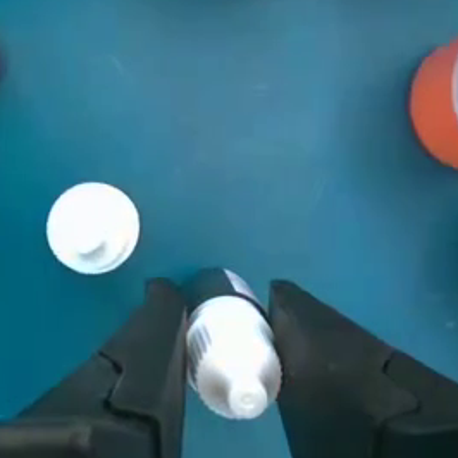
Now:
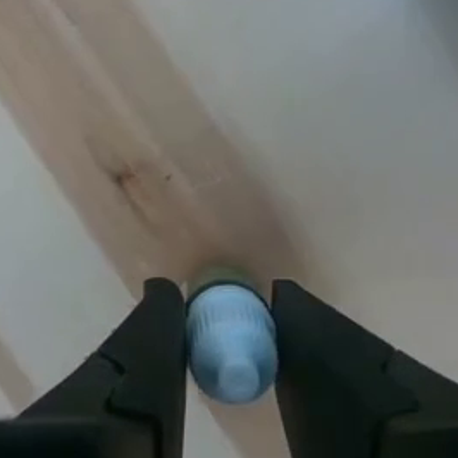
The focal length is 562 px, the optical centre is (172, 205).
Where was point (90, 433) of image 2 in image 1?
on the gripper
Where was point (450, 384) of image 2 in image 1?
on the gripper
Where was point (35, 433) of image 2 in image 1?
on the gripper
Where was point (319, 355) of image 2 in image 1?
on the gripper
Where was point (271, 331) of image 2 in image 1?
on the gripper
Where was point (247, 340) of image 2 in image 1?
moved
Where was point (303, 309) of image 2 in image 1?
on the gripper
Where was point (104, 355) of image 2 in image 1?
on the gripper
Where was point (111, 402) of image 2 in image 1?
on the gripper
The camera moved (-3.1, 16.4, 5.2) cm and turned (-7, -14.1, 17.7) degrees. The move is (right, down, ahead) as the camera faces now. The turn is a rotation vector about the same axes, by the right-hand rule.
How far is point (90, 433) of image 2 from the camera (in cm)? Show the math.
Same point in image 1: it moves with the camera, so can't triangulate
Estimated depth ≈ 3.6 cm
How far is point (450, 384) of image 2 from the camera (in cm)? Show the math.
Same point in image 1: it moves with the camera, so can't triangulate
Estimated depth ≈ 6.6 cm
